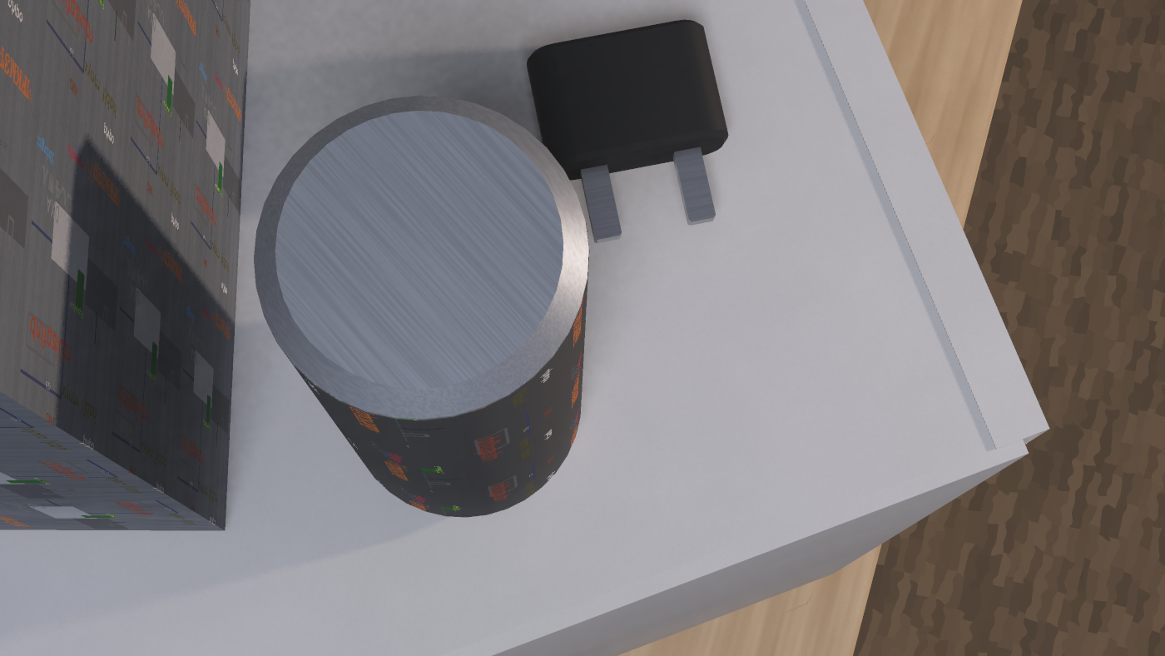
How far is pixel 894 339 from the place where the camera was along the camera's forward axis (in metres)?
0.414

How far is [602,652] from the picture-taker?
0.611 m

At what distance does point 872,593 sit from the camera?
1553 mm

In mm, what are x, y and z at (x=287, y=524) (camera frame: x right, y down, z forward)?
(-66, 44, 403)

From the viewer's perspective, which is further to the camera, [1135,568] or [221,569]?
[1135,568]

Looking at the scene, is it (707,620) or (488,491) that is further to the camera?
(707,620)

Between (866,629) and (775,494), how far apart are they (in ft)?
3.868

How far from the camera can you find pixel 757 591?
0.598m

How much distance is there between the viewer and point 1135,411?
5.221 ft

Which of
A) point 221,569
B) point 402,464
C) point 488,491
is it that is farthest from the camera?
point 221,569

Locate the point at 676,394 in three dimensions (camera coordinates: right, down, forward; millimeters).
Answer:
(22, 15, 411)

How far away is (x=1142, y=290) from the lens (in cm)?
161.6

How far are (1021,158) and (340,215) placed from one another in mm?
1439

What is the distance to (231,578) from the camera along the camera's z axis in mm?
400

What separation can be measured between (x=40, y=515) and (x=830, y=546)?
0.698 feet

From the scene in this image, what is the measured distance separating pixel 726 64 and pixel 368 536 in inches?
5.52

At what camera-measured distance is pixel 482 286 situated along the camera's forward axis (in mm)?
278

